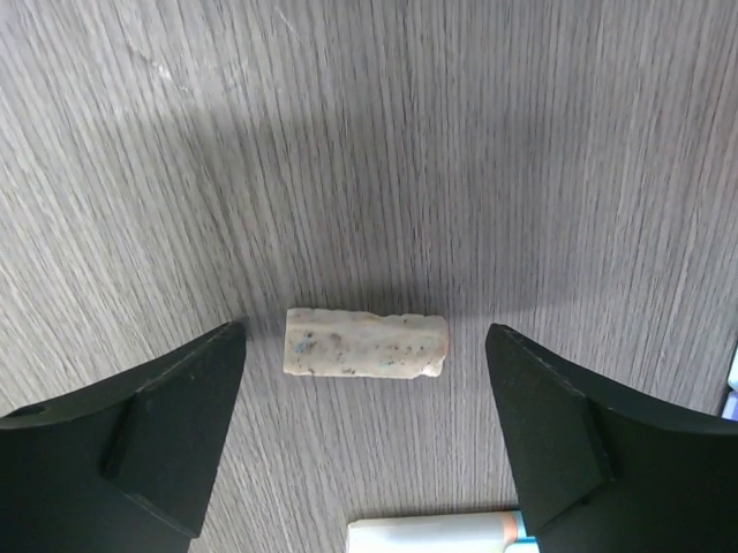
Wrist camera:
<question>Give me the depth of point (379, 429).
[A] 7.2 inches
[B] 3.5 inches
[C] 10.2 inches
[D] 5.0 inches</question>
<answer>[A] 7.2 inches</answer>
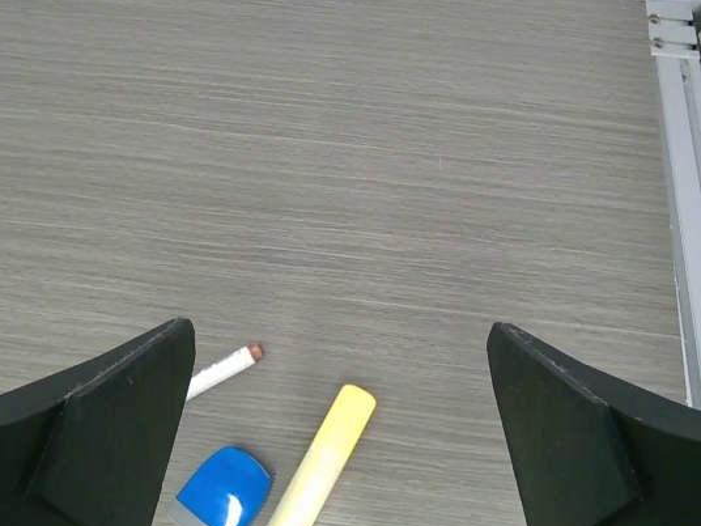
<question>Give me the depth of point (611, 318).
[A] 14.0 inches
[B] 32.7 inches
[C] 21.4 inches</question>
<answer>[A] 14.0 inches</answer>
